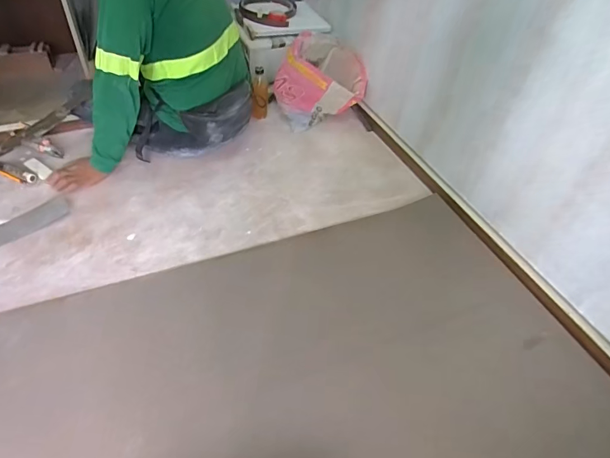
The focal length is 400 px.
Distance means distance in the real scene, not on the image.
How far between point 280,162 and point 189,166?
29.9cm

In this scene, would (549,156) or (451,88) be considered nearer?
(549,156)

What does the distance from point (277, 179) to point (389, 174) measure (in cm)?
35.4

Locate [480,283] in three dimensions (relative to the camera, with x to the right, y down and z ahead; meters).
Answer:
(0.399, 0.124, 0.963)

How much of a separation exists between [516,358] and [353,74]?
1027 mm

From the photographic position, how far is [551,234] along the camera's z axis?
0.965m

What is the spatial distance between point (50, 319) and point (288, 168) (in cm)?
79.1

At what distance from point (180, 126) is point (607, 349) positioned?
1.174 metres

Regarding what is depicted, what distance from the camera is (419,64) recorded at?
121.8 cm

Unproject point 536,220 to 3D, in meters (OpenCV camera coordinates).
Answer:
(0.536, -0.021, 0.988)

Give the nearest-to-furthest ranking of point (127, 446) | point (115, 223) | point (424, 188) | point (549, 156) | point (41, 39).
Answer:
point (127, 446), point (549, 156), point (115, 223), point (424, 188), point (41, 39)

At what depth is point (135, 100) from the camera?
1.058m

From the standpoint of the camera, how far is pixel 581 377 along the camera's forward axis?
851mm

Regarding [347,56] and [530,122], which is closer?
[530,122]

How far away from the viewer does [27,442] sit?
2.351 ft

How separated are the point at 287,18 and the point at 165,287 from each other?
1.133 metres

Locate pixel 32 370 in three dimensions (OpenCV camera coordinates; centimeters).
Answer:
(-56.3, 29.3, 79.1)

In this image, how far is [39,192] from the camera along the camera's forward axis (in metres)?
1.101

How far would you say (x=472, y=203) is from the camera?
114.1 cm

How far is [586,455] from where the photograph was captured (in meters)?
0.772

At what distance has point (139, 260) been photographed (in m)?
0.992

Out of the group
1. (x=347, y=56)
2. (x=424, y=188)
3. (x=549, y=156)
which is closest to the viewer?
(x=549, y=156)

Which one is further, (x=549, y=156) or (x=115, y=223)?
(x=115, y=223)
